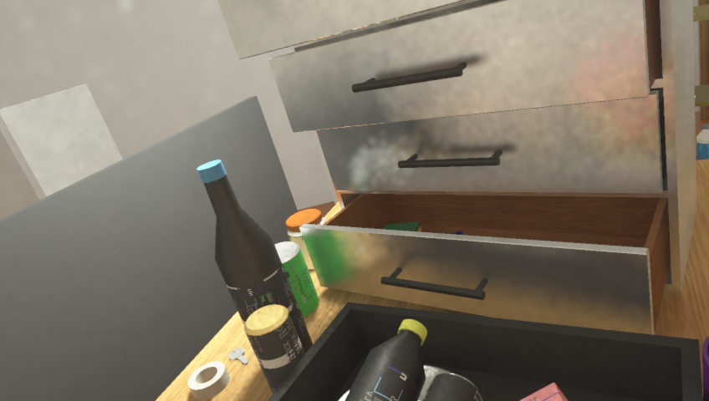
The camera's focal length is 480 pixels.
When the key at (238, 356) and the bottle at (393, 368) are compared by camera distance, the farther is the key.
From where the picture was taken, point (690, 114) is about 64 centimetres away.
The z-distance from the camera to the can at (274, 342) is 54 centimetres.
